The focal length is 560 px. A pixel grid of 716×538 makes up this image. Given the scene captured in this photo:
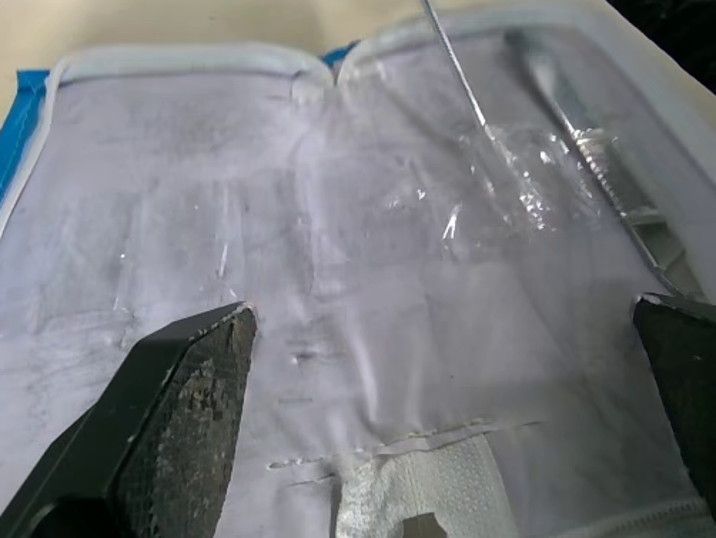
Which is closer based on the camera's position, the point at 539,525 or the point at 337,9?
the point at 539,525

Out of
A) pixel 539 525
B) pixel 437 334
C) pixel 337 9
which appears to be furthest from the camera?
pixel 337 9

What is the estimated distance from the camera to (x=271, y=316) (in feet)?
0.385

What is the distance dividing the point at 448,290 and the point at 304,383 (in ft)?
0.114

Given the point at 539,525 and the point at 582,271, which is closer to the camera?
the point at 539,525

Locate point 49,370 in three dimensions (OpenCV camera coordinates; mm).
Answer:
(-60, 20, 112)

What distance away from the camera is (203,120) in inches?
6.73

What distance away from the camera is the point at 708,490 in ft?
0.236

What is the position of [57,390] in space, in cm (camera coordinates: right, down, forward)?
(-5.7, 2.3, 10.9)

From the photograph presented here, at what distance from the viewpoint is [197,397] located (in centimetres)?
7.4

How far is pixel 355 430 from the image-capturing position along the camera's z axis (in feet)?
0.325

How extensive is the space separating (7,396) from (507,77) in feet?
0.476

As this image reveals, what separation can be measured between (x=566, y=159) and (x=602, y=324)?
0.155 feet

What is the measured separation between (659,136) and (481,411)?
8.5cm

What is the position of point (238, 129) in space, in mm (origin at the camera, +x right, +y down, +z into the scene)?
(-35, -41, 166)

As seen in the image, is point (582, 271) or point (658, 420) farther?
point (582, 271)

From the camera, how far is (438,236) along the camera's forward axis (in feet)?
0.409

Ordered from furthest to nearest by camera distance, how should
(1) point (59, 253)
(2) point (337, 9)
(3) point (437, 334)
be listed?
(2) point (337, 9) → (1) point (59, 253) → (3) point (437, 334)

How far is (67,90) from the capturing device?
187mm

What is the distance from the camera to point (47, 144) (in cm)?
16.7

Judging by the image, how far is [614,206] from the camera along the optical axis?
122 mm

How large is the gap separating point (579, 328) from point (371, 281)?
43mm

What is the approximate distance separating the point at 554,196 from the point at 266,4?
194 millimetres
